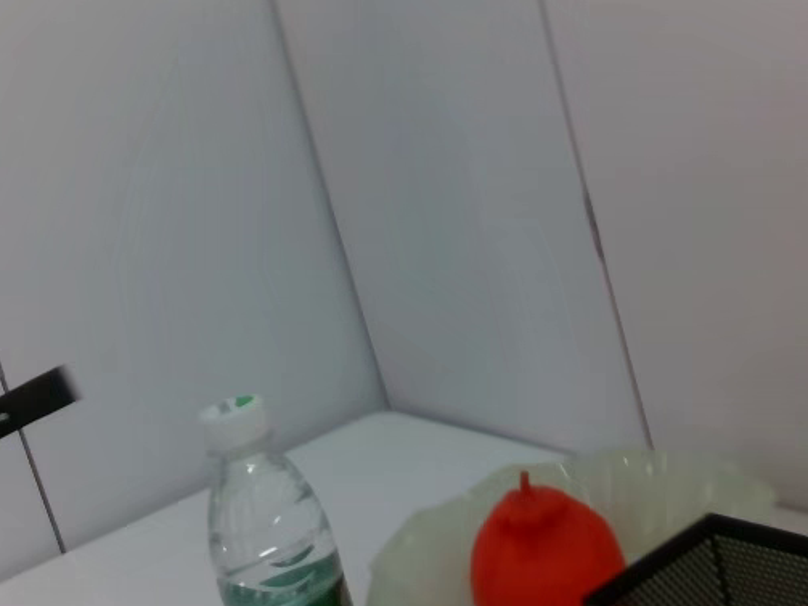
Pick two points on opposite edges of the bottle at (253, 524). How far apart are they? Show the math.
True size ~ 5.5 cm
Endpoints: (208, 537), (320, 506)
Apparent size = sqrt((320 - 208)**2 + (537 - 506)**2) = 116 px
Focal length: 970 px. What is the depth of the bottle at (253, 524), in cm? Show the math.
Depth = focal length * true size / apparent size = 970 * 5.5 / 116 = 46.0 cm
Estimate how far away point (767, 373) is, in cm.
57.2
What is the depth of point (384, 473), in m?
0.848
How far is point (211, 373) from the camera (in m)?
0.942
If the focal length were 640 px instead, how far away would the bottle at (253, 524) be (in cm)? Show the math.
Depth = focal length * true size / apparent size = 640 * 5.5 / 116 = 30.3 cm
